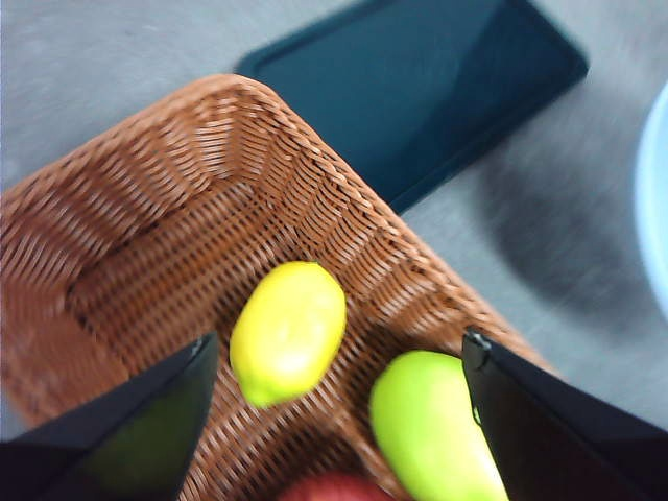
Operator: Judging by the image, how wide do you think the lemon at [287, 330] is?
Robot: Around 55 millimetres, I'd say.
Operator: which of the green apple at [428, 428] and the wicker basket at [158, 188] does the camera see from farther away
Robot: The wicker basket is deeper.
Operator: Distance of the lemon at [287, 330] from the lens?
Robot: That's 237 millimetres.
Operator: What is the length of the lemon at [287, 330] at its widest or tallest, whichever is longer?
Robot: Estimated 79 millimetres.
